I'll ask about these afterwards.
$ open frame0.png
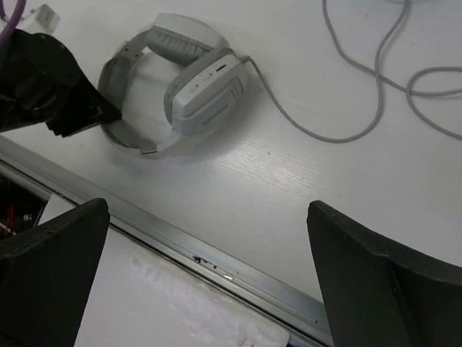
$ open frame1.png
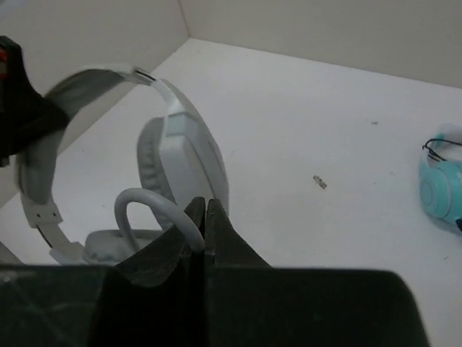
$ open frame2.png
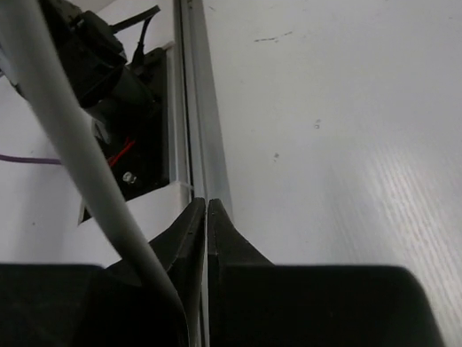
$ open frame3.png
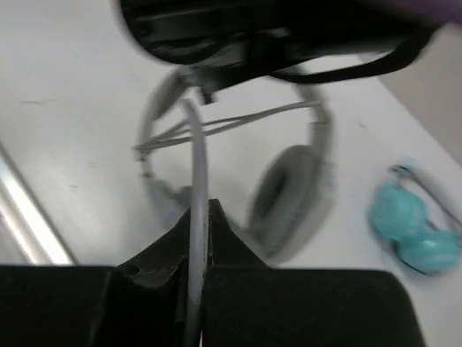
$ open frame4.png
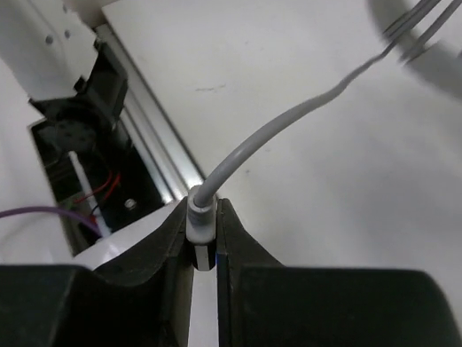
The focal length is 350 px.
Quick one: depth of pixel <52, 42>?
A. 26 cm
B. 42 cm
A.

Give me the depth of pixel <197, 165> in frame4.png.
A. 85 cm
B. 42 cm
B.

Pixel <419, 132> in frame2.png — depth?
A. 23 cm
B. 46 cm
A.

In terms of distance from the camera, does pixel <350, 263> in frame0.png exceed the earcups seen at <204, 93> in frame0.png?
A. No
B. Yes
A.

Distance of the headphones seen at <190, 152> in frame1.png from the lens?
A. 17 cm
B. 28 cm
B.

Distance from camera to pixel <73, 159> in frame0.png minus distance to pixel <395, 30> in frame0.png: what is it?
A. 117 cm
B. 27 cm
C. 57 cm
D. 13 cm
D.

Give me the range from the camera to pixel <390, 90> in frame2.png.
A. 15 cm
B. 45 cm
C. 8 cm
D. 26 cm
D.

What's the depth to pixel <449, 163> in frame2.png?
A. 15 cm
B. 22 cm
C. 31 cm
B.

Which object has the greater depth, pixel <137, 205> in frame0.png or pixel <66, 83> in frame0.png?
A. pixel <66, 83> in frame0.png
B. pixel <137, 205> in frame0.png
B.

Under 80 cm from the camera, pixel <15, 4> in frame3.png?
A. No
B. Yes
B.

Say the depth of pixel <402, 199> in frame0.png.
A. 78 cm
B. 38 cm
B.

